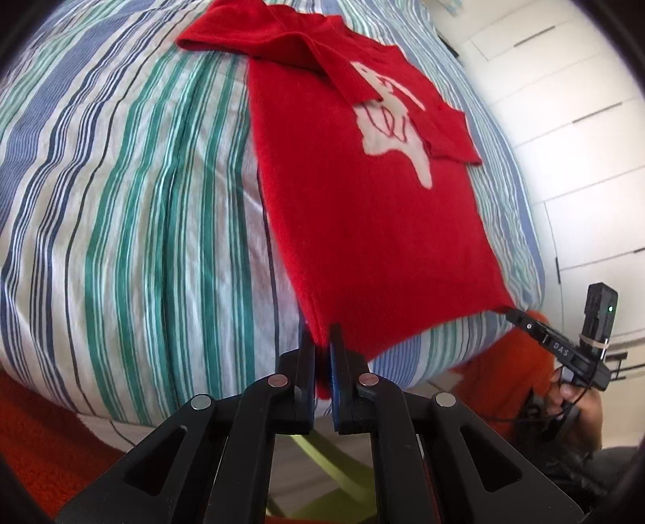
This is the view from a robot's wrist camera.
the camera and the surface at [351, 227] less than 12 cm apart?
No.
the camera and the small red sweater at [363, 210] less than 30 cm apart?
Yes.
the camera and the bed cover at [133, 226] less than 30 cm apart?
Yes.
the camera and the surface at [344, 172] less than 11 cm apart?
No.
